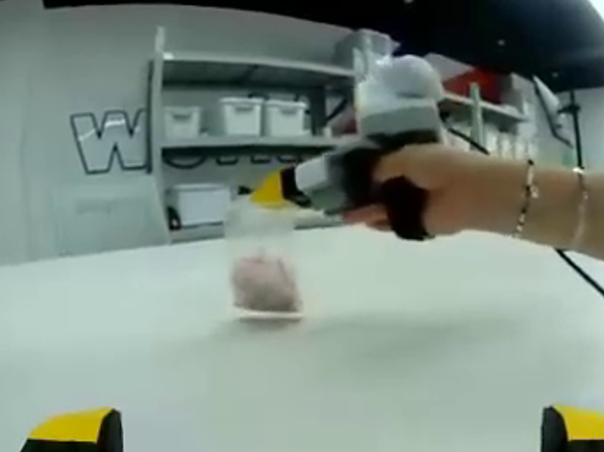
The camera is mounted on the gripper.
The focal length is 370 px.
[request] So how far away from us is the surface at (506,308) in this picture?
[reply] ~36.3 centimetres.
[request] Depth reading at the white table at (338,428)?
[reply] ~19.0 centimetres.
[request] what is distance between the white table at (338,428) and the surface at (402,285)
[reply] ~33.6 centimetres.
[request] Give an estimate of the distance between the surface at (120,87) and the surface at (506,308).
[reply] ~311.0 centimetres.
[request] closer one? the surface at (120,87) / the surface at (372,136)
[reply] The surface at (372,136).
